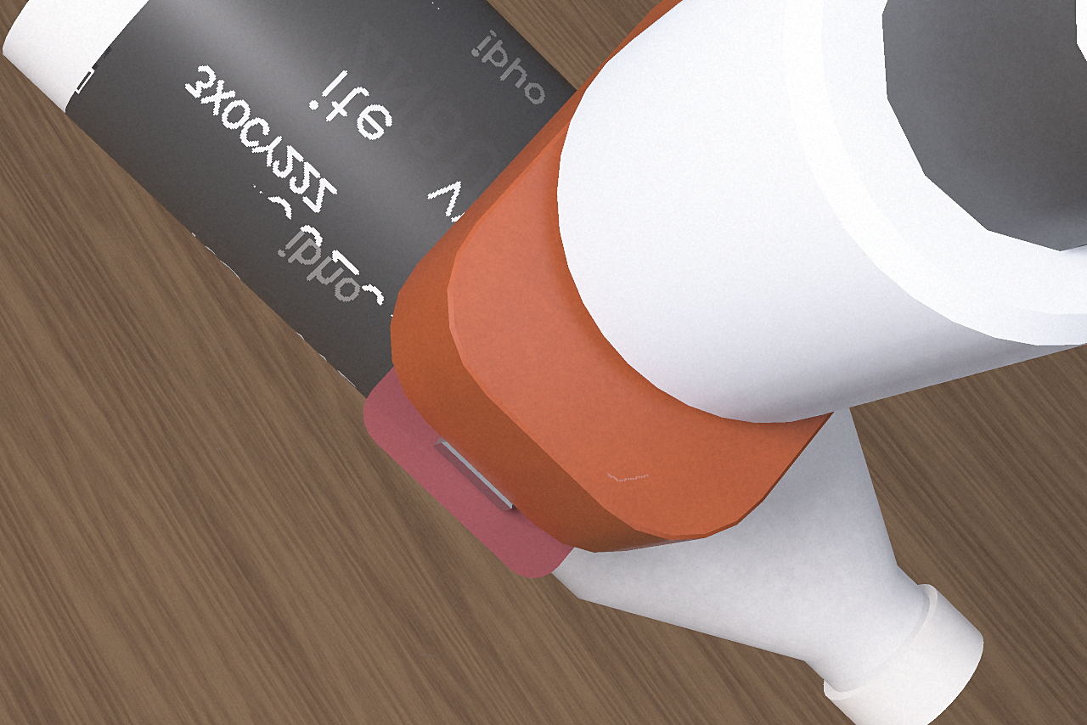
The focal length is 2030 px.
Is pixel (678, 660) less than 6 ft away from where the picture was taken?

Yes

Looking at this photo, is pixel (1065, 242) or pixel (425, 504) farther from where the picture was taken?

Pixel (425, 504)

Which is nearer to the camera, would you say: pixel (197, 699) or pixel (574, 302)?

Pixel (574, 302)

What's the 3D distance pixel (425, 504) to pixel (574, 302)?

3.5 ft

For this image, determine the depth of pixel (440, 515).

4.4 ft

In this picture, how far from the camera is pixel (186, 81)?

1.1 ft

